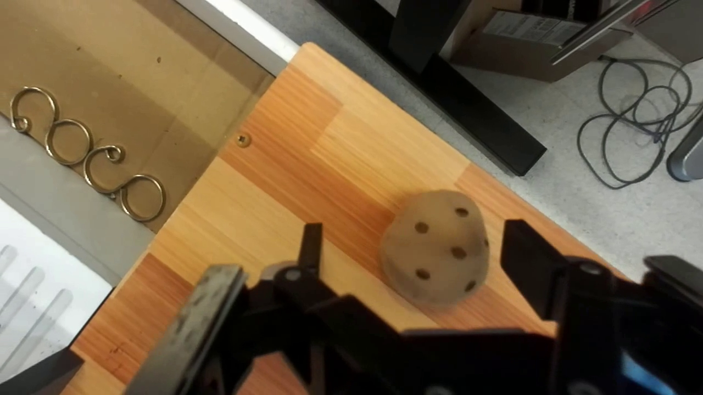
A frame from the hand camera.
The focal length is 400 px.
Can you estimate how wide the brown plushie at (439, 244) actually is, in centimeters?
5.5 cm
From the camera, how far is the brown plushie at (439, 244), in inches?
7.8 in
